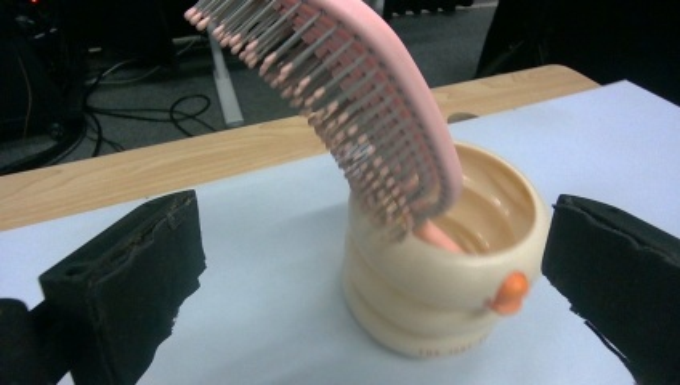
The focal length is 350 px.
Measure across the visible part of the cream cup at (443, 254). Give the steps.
Real size ≈ 12.3 cm
Opposite edges: (348, 304), (544, 202)
Size in the image = √((544 − 348)² + (304 − 202)²) = 221 px
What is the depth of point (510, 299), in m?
0.146
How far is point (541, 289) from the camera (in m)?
0.246
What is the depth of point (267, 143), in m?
0.373
